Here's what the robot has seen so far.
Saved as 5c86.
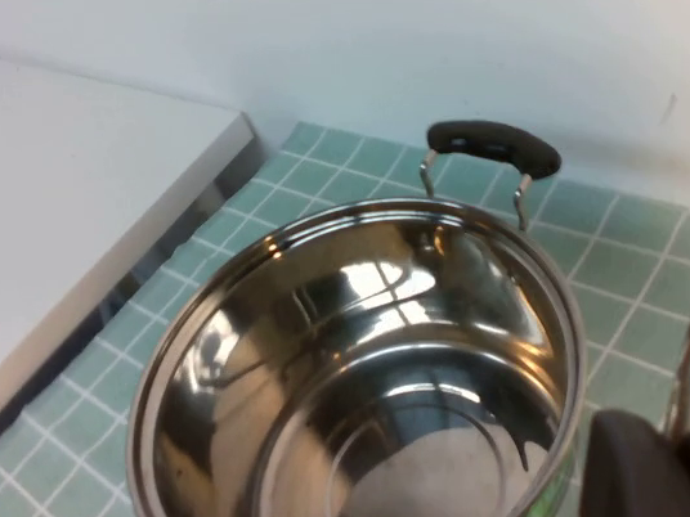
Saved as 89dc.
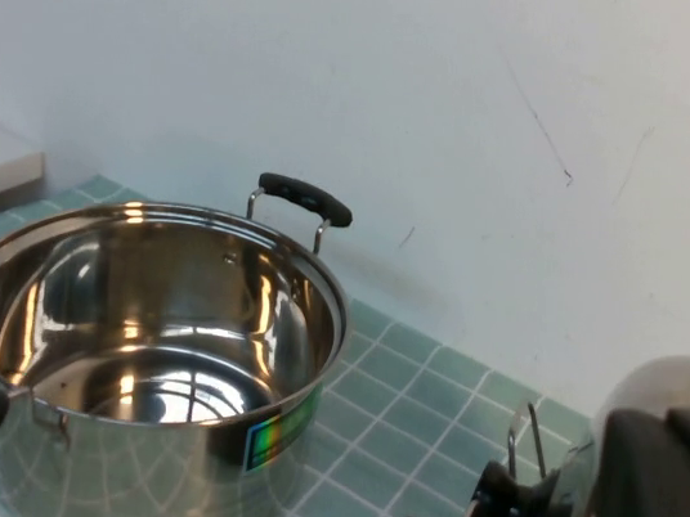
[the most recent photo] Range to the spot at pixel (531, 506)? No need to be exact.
37 centimetres
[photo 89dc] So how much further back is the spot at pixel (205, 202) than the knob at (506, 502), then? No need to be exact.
45 centimetres
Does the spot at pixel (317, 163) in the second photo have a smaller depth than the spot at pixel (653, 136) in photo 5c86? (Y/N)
N
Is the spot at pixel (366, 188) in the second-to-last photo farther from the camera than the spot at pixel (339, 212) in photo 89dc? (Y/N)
Y
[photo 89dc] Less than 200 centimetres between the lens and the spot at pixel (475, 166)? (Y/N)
Y
